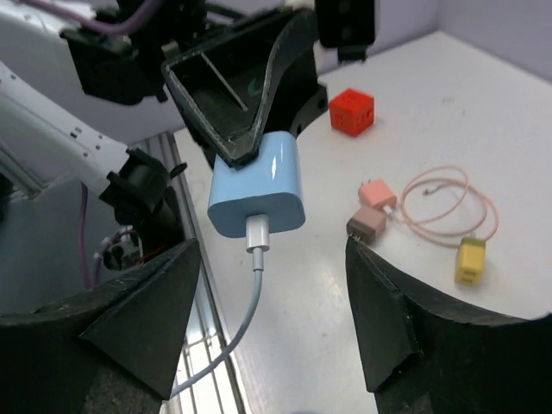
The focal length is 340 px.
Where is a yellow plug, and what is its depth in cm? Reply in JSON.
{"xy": [470, 256], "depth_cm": 39.5}
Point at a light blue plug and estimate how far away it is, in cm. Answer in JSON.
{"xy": [263, 187], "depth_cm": 14.6}
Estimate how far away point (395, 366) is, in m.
0.079
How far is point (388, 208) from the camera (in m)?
0.496
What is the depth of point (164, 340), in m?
0.106
